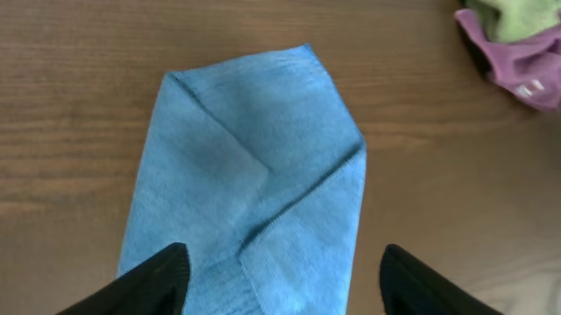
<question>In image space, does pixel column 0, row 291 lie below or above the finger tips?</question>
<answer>below</answer>
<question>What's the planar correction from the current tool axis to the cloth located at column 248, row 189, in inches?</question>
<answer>left by 1.2 inches; down by 2.4 inches</answer>
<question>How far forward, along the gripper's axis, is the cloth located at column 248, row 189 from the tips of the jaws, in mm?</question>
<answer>141 millimetres</answer>
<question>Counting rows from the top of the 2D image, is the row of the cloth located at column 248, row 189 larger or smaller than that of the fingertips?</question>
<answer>smaller</answer>
